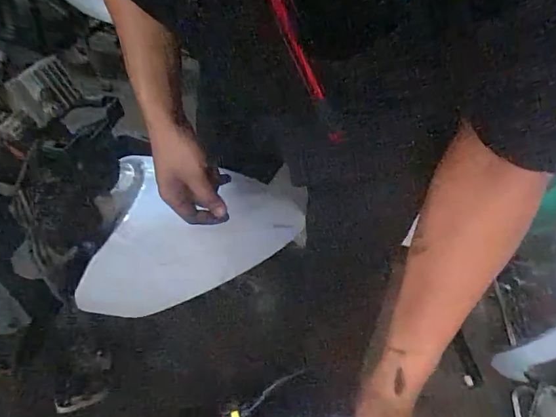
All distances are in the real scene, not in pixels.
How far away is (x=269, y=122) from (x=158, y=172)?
0.467 feet

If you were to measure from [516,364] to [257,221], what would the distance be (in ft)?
2.61

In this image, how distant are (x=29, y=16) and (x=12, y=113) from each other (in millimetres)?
119

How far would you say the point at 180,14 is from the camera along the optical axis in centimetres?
44.0

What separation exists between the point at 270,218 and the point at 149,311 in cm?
22.4

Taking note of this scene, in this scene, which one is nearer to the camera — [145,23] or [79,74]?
[145,23]

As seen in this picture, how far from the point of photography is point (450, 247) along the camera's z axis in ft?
1.17

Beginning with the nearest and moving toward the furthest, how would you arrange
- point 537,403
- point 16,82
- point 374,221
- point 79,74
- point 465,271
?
point 465,271 → point 16,82 → point 79,74 → point 374,221 → point 537,403

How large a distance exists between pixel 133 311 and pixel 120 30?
347 millimetres

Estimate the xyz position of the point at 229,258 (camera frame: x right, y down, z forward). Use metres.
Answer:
(-0.073, 0.076, 0.634)

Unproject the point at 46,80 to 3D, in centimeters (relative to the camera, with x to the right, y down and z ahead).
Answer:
(-24.3, -13.4, 44.3)

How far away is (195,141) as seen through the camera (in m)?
0.46

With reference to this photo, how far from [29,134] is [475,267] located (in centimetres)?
44.2

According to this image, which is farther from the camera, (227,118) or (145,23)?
(227,118)

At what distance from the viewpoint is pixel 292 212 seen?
2.195 ft

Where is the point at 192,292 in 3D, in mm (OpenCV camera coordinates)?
(-123, 122, 604)

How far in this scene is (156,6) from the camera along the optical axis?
1.406 ft

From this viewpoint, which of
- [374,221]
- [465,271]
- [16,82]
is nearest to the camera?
[465,271]

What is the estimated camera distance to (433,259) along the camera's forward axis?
0.36 meters

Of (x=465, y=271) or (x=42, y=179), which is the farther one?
(x=42, y=179)

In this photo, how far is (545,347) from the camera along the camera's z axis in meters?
0.99

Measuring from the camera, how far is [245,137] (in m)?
0.50

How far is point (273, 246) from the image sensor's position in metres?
0.66
